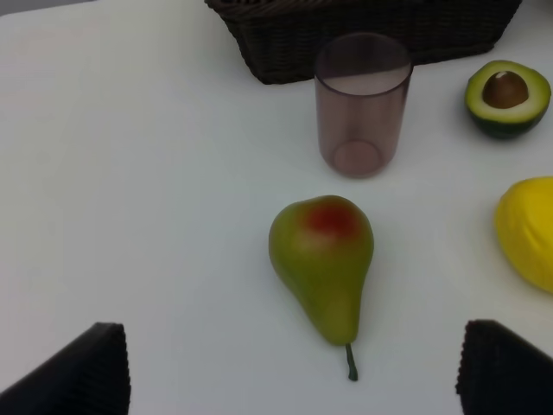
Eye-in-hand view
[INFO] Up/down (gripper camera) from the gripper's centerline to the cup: Up
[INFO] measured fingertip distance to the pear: 213 millimeters
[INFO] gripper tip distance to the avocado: 361 millimeters
